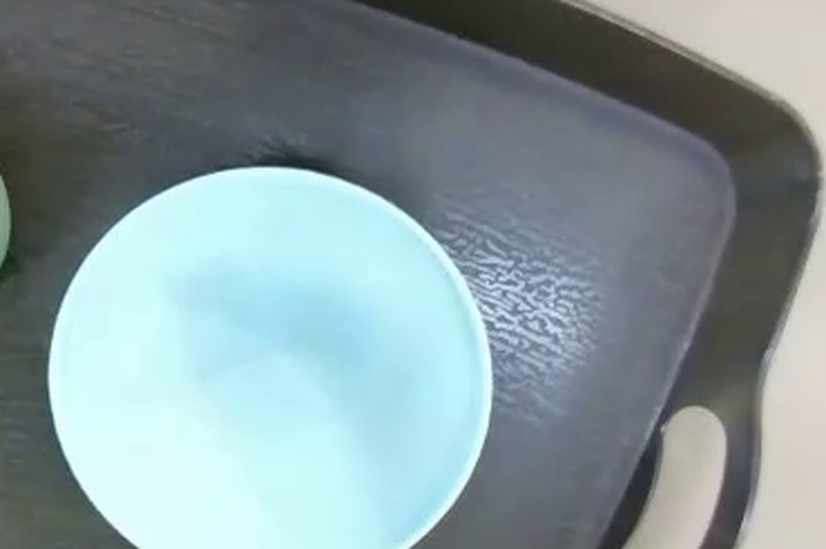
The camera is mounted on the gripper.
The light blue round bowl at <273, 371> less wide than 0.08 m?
No
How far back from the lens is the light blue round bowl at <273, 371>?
21.3 cm or so.
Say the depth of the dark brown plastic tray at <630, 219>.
Depth: 24.2 cm.
